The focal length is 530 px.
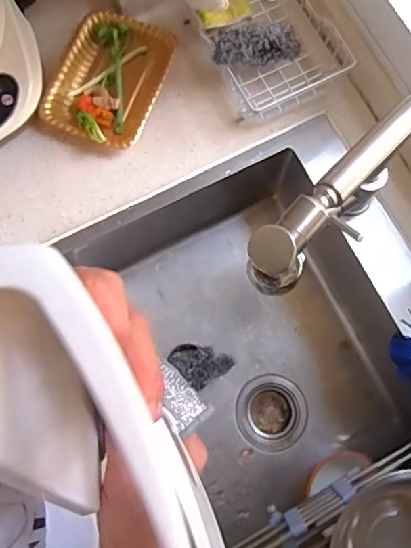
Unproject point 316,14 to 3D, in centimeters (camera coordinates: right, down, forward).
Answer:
(15.2, -35.6, 68.1)

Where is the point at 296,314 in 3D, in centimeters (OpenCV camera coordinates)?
(14.9, 6.2, 86.8)

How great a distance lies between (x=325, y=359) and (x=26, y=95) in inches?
23.47

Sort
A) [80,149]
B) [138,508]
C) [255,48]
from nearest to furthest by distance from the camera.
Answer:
1. [138,508]
2. [255,48]
3. [80,149]

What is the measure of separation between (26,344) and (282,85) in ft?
1.778

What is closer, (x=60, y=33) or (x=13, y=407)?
(x=13, y=407)

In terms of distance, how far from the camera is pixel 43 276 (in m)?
0.214

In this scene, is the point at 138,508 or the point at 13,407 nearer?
the point at 13,407

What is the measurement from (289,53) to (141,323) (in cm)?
52.5

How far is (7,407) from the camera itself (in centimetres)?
23.8

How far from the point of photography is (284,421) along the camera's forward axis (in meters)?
0.895

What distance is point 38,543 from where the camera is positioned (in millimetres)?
424

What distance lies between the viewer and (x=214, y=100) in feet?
2.347

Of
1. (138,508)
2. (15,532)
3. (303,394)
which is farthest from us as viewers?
(303,394)

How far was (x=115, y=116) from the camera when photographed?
704mm

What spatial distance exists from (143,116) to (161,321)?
33.7 centimetres

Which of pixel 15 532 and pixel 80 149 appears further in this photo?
pixel 80 149

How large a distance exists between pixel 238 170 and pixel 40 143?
27.4cm

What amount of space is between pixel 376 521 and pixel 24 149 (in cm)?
67.2

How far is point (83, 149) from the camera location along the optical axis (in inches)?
27.99

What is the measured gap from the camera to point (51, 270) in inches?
8.45

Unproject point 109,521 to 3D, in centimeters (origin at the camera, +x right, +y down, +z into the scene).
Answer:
(-5.8, 14.9, 34.6)

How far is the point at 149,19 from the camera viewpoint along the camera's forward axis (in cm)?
74.3
